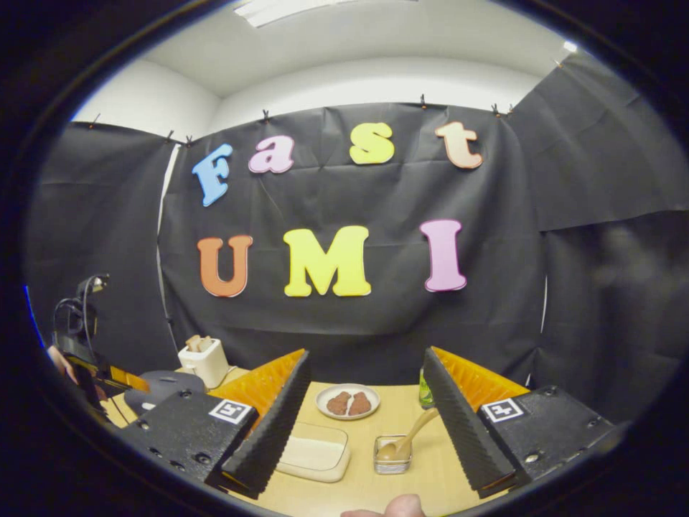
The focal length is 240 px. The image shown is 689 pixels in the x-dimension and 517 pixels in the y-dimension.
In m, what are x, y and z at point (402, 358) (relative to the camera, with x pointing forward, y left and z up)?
(0.812, -0.227, -0.455)

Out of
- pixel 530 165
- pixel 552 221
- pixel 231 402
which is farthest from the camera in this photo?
pixel 530 165

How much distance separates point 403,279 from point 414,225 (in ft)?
0.825

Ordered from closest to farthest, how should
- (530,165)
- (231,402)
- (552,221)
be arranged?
(231,402) → (552,221) → (530,165)

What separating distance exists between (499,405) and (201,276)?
1.191m

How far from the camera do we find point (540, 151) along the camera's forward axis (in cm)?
63.5

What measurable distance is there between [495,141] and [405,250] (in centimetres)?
81.1

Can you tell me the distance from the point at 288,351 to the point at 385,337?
1.377 ft

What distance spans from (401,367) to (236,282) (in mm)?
822

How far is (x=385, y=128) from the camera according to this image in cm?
91.4

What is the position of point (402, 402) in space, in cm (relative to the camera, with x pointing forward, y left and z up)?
(56.3, -16.9, -51.0)

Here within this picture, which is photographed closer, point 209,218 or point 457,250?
point 457,250

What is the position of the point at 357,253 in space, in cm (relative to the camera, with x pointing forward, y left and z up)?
(90.8, -5.0, 2.4)

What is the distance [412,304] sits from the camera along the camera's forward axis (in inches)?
32.53

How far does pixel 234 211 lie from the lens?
0.977m

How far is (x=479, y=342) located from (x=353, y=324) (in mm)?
528

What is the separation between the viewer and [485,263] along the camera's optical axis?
789 millimetres

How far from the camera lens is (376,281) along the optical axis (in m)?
0.875

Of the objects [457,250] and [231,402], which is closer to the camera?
[231,402]

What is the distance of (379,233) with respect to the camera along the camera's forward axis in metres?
0.902

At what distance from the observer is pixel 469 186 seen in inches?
32.68

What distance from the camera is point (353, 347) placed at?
2.790 ft

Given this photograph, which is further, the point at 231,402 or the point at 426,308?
the point at 426,308
